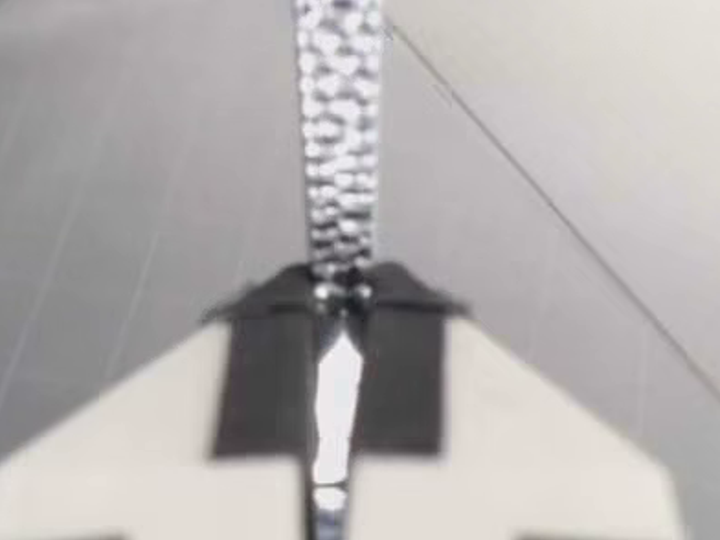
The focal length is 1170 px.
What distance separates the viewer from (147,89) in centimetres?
61.9

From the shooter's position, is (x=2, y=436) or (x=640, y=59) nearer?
(x=2, y=436)

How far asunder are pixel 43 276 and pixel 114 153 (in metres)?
0.08

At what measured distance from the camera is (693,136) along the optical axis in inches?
23.84

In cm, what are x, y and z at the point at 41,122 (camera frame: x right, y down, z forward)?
(-16.6, -7.7, 60.8)

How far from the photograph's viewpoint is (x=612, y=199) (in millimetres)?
587

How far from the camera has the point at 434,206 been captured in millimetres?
584

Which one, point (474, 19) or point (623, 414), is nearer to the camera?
point (623, 414)

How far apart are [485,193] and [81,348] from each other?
0.21 metres

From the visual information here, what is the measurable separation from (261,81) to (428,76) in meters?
0.09

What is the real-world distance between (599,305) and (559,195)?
0.06m

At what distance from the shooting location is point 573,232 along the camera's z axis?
1.894 ft

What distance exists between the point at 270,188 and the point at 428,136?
3.37 inches

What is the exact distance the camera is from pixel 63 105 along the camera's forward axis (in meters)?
0.61

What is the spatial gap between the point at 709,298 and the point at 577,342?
0.228 feet

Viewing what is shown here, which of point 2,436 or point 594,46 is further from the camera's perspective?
point 594,46

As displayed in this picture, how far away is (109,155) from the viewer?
599 millimetres

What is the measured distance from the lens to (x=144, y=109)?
2.012 feet

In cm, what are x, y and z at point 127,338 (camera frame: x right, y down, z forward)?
(-11.0, 3.3, 55.0)

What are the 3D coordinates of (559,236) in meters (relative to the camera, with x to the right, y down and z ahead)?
(0.097, -0.017, 0.576)

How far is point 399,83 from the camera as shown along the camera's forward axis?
621 mm
